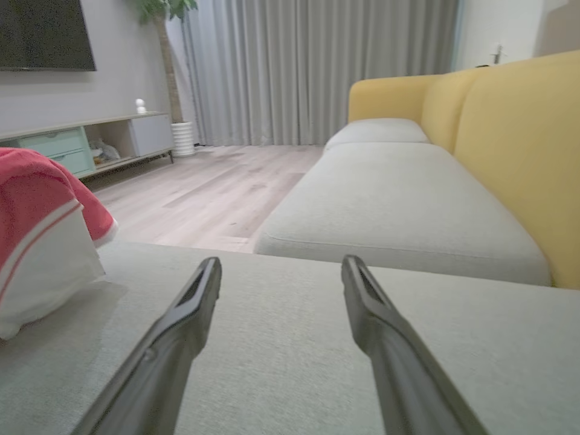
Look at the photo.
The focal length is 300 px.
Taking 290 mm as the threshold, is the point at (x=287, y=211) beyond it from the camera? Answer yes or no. yes
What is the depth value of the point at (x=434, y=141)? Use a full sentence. From the lens, the point at (x=434, y=141) is about 1769 mm away.
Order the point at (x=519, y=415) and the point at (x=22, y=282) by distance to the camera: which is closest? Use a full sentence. Looking at the point at (x=519, y=415) and the point at (x=22, y=282), what sits nearer the lens is the point at (x=519, y=415).
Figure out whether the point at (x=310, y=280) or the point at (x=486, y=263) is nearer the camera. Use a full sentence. Comparing the point at (x=486, y=263) with the point at (x=310, y=280), the nearer to the camera is the point at (x=310, y=280).
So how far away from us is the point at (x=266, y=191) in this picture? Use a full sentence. The point at (x=266, y=191) has a depth from the camera of 2066 mm.
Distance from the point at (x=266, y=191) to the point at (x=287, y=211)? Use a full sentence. The estimated distance from the point at (x=266, y=191) to the point at (x=287, y=211) is 1373 mm.
